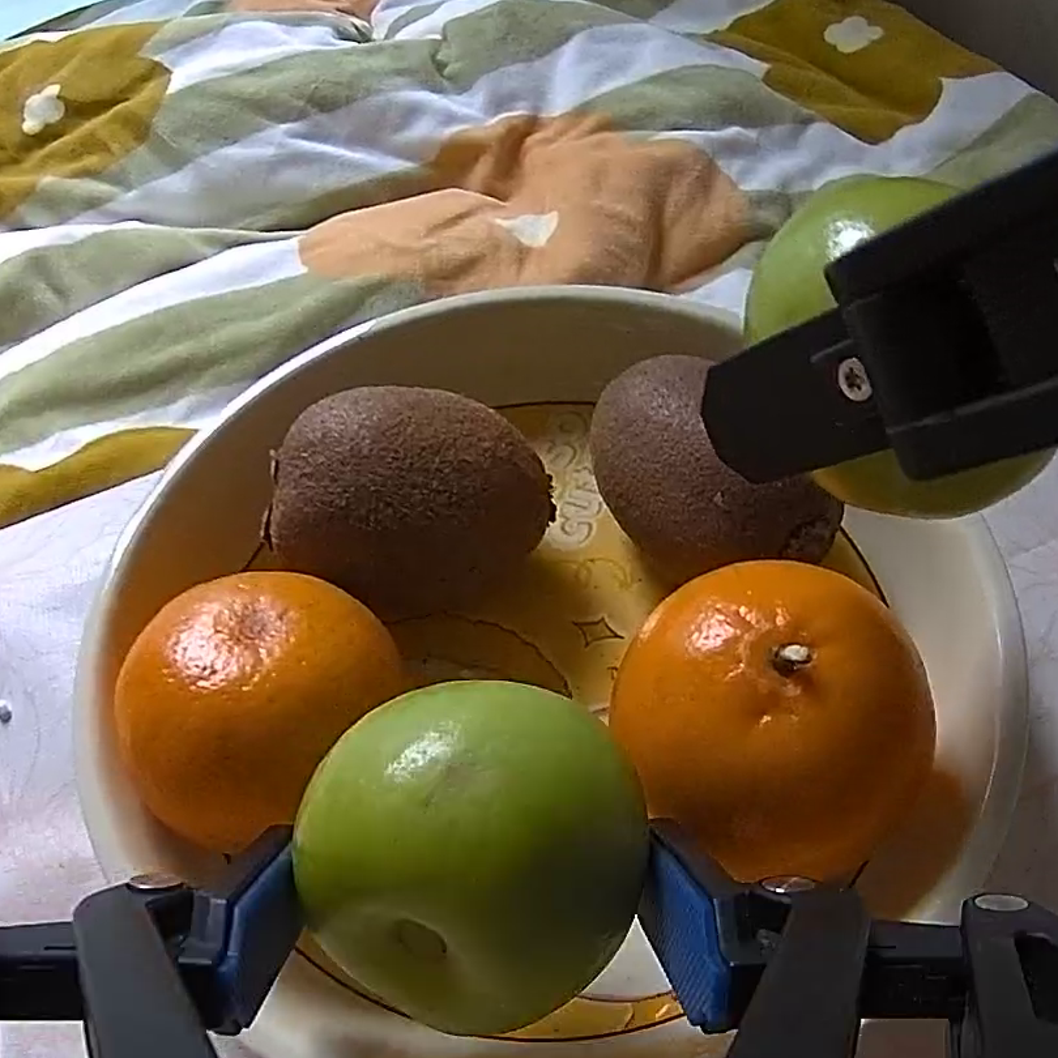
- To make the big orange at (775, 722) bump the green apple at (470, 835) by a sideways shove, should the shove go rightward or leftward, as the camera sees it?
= leftward
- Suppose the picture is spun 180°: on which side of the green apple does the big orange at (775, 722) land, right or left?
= left
